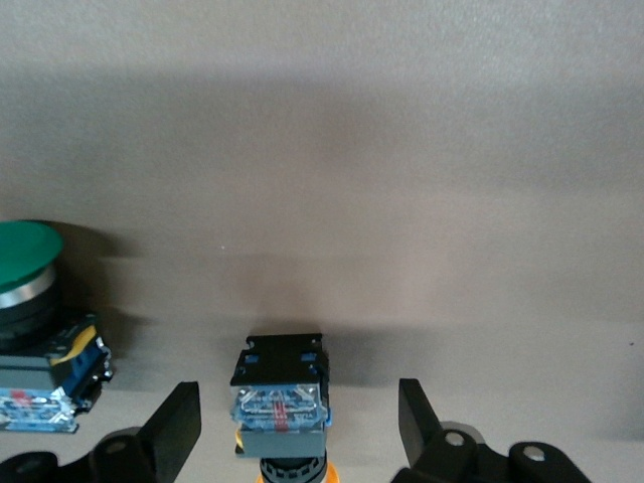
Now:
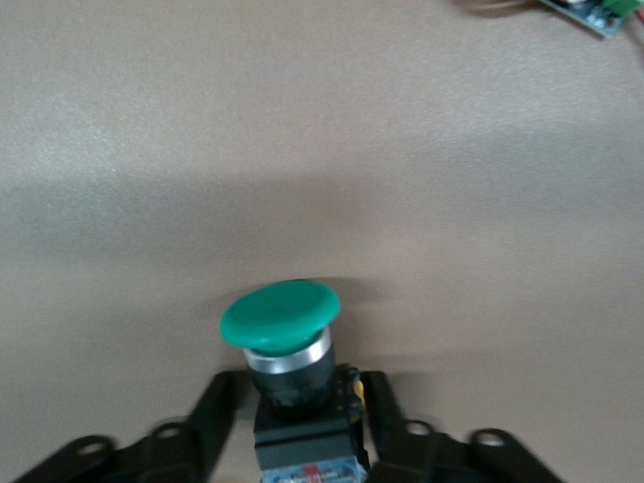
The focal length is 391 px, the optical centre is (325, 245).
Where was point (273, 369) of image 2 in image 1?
moved
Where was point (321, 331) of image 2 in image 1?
moved
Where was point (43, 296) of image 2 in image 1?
out of view
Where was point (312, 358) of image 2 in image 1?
moved
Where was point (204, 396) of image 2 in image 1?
on the gripper
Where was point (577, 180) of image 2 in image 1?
out of view
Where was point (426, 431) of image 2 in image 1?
on the gripper
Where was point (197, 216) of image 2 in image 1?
out of view
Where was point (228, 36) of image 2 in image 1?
out of view
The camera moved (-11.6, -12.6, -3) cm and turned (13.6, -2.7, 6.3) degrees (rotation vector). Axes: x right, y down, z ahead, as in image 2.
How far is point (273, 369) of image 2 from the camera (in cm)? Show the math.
Same point in image 1: it moved, so can't triangulate
Depth: about 12.0 cm
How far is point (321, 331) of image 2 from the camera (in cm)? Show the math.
Same point in image 1: it moved, so can't triangulate
Depth: about 12.3 cm
